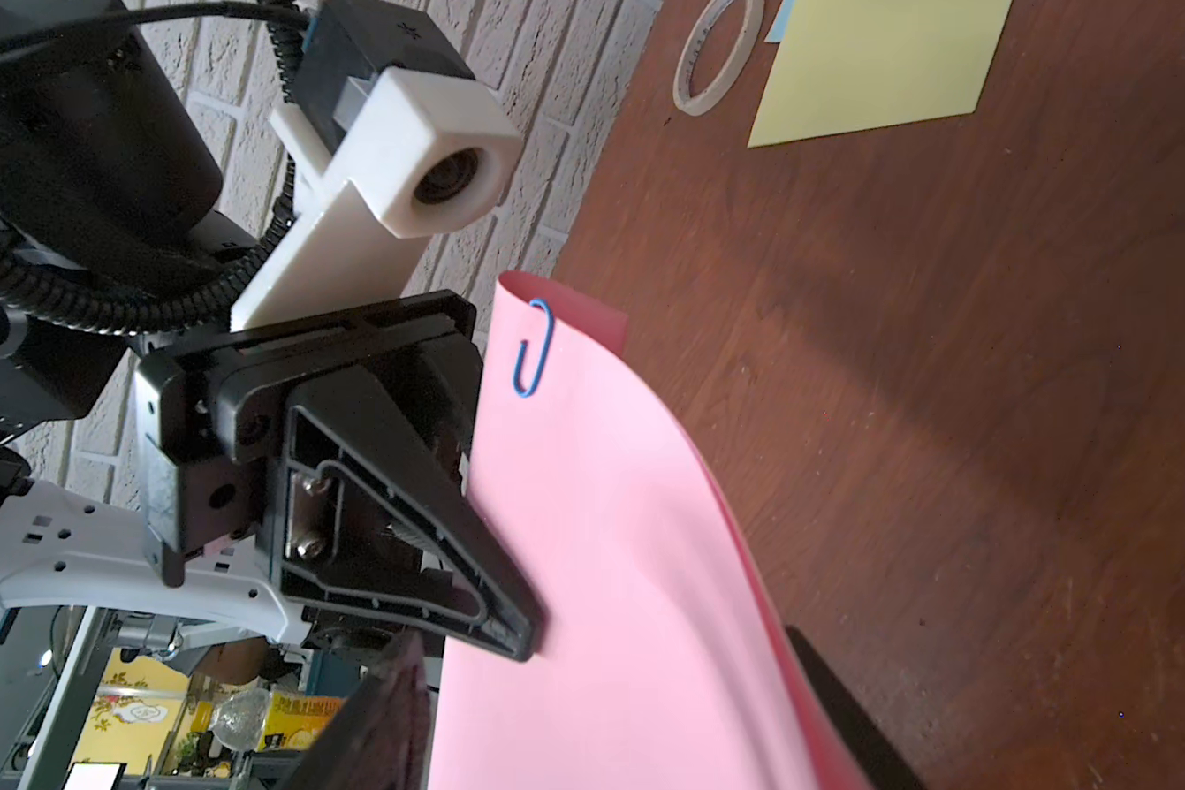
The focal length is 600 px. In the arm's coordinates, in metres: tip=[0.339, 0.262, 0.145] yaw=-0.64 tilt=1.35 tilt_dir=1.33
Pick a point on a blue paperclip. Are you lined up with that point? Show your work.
Blue paperclip: pixel (520, 389)
Where the gripper would land, going straight down: (1072, 725)
Gap right in the image ≈ -0.014 m
Gap up in the image ≈ 0.053 m
Image right, in the arm's axes = (cos(yaw), sin(yaw)) = (cos(-0.64), sin(-0.64)) = (0.802, -0.597)
Image up, in the arm's axes = (-sin(yaw), cos(yaw)) = (0.597, 0.802)
Move = gap right × image right + gap up × image up = -0.014 × (0.802, -0.597) + 0.053 × (0.597, 0.802) = (0.020, 0.051) m
Target = tip + move = (0.339, 0.262) + (0.020, 0.051) = (0.359, 0.313) m
Distance to move = √(0.020² + 0.051²) = 0.055 m
Lined up (within 0.02 m)? 0.055 ≥ 0.02, so no
